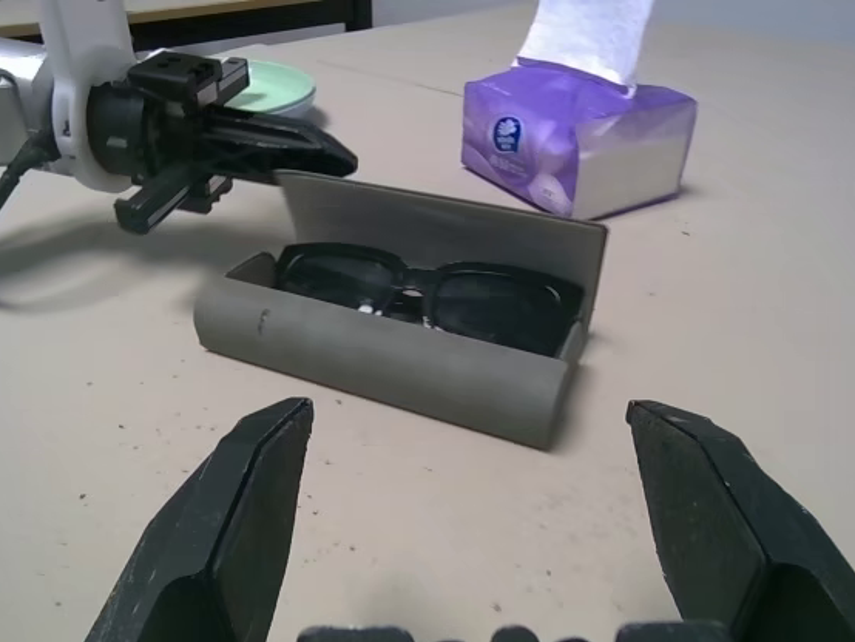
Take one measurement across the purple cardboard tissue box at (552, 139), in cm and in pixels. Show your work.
True size ≈ 14.4 cm
Endpoints: (464, 121), (683, 166)
Size in the image = sqrt((683 - 464)^2 + (166 - 121)^2) = 224 px
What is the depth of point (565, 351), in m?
0.216
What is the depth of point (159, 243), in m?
0.335
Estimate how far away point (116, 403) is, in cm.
22.6
